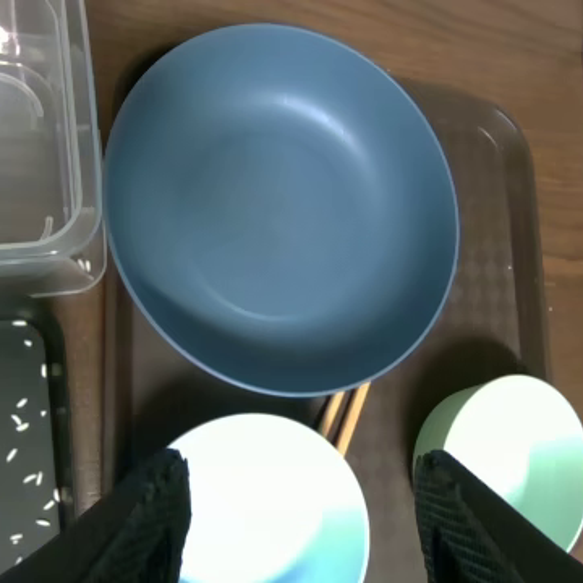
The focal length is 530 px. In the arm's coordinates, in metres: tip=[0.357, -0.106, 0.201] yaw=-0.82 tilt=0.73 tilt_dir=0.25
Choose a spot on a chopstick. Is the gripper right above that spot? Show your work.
Chopstick: at (352, 413)
Where the gripper would land: (144, 412)
Error right in the picture ≈ 0.123 m
Error up in the picture ≈ -0.001 m
Picture right, in the arm's axes = (cos(yaw), sin(yaw)) = (cos(-0.82), sin(-0.82)) = (0.682, -0.731)
Picture up, in the arm's axes = (-sin(yaw), cos(yaw)) = (0.731, 0.682)
Move = error right * picture right + error up * picture up = 0.123 * (0.682, -0.731) + (-0.001) * (0.731, 0.682) = (0.083, -0.091) m
Target = tip + move = (0.357, -0.106) + (0.083, -0.091) = (0.440, -0.197) m
Length of the move = sqrt(0.083^2 + (-0.091)^2) = 0.123 m
Lined up (within 0.02 m)? 0.123 >= 0.02, so no
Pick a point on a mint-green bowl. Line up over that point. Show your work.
Mint-green bowl: at (507, 428)
Where the gripper would land: (144, 412)
Error right in the picture ≈ 0.242 m
Error up in the picture ≈ -0.013 m
Picture right, in the arm's axes = (cos(yaw), sin(yaw)) = (cos(-0.82), sin(-0.82)) = (0.682, -0.731)
Picture up, in the arm's axes = (-sin(yaw), cos(yaw)) = (0.731, 0.682)
Move = error right * picture right + error up * picture up = 0.242 * (0.682, -0.731) + (-0.013) * (0.731, 0.682) = (0.156, -0.186) m
Target = tip + move = (0.357, -0.106) + (0.156, -0.186) = (0.513, -0.292) m
Length of the move = sqrt(0.156^2 + (-0.186)^2) = 0.243 m
Lined up already (within 0.02 m)? 0.243 >= 0.02, so no
